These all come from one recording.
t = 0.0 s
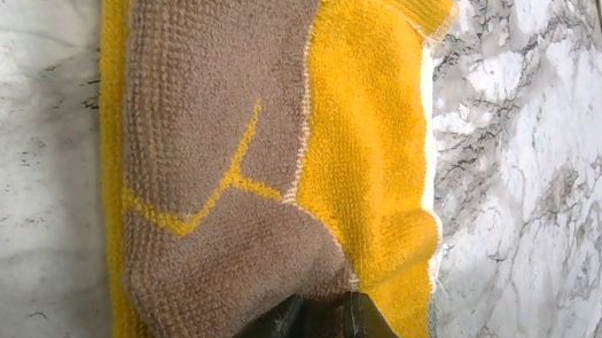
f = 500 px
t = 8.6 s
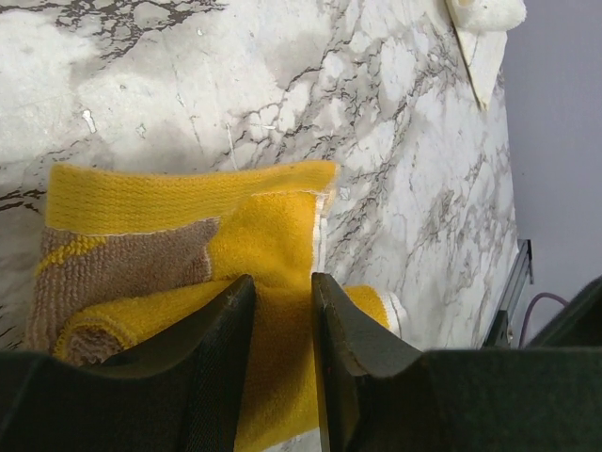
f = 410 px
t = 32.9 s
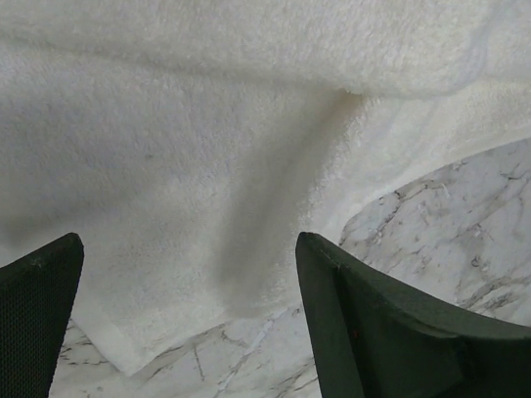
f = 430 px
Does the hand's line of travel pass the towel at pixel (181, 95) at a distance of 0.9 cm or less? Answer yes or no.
No.

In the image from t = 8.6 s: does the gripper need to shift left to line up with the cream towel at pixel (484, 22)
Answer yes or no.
No.

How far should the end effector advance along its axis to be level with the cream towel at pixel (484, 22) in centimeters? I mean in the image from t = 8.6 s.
33.4 cm.

